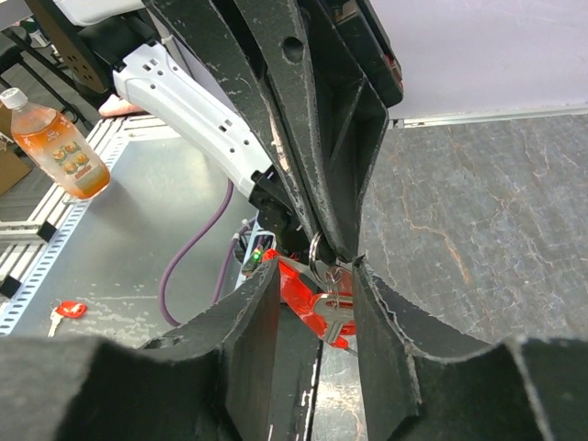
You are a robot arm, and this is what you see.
The orange bottle near (47, 135) has a width of 8 cm.
From the lens, the orange bottle near (47, 135) is about 62 cm away.
